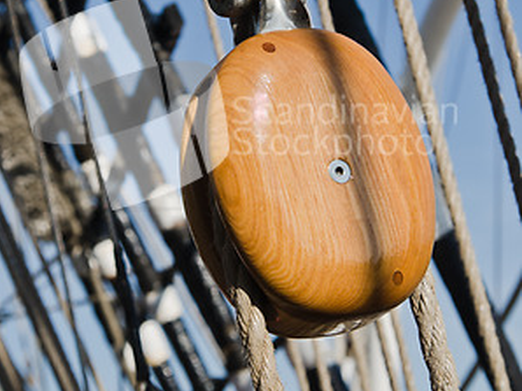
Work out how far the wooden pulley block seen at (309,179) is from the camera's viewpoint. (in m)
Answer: ~1.18 metres
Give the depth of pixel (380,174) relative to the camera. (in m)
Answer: ~1.20 metres
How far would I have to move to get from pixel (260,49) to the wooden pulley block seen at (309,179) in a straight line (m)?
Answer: ~0.10 metres
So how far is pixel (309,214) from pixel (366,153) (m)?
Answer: ~0.06 metres
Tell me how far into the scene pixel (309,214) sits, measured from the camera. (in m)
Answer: ~1.18 metres
